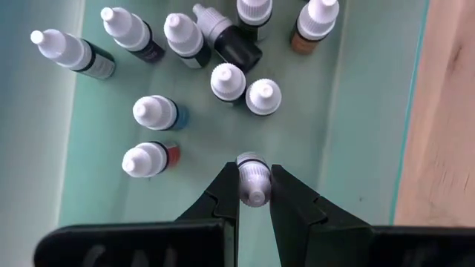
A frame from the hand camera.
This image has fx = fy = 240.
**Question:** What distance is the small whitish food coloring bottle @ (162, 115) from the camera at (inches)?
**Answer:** Approximately 4.6 in.

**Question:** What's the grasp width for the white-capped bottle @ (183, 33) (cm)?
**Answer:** Best guess: 1.6 cm.

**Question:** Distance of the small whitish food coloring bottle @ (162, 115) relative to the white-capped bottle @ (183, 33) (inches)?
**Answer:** About 1.6 in.

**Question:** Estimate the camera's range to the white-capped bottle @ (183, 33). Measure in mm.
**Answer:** About 113 mm from the camera.

